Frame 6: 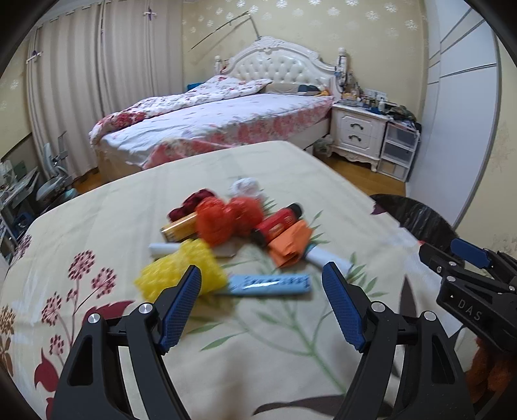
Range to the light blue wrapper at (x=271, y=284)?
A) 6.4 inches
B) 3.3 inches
A)
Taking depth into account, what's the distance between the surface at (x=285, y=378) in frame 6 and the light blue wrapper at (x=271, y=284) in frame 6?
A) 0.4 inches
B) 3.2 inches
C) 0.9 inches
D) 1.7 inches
B)
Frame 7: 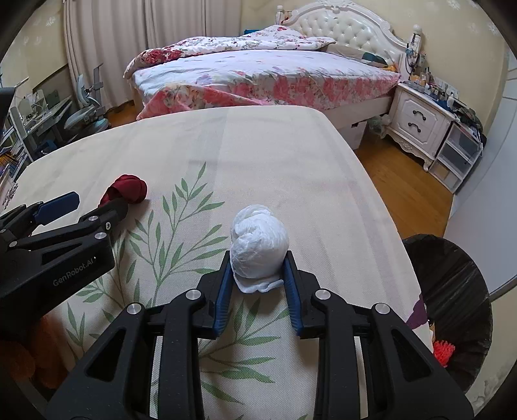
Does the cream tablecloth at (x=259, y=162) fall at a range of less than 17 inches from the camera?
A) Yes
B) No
A)
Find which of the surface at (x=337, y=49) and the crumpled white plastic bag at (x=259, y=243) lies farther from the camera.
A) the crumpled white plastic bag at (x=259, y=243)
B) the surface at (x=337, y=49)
B)
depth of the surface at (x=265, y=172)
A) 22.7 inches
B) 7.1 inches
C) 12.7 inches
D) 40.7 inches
B)
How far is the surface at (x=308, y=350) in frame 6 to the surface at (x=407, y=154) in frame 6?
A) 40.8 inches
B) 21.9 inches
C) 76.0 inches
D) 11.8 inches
C)
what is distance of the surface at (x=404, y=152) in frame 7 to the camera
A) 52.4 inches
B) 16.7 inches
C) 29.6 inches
A)
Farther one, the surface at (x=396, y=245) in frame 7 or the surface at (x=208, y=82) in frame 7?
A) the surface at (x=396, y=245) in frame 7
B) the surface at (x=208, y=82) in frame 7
B)
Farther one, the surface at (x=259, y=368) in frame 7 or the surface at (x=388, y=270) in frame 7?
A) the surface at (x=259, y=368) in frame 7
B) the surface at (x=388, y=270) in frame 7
B)
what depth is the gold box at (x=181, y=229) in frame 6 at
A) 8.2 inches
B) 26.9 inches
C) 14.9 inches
A)
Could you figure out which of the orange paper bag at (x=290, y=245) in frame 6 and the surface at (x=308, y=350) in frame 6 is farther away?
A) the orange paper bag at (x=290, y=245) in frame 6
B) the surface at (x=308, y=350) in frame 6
A)
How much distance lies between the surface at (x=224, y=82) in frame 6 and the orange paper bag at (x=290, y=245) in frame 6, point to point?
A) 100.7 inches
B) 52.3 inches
A)
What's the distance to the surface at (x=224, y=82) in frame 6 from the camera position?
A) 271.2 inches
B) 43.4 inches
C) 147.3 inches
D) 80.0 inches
D)
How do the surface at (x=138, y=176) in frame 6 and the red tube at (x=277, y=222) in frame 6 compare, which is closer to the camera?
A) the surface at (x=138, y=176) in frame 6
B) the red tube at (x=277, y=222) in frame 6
B)
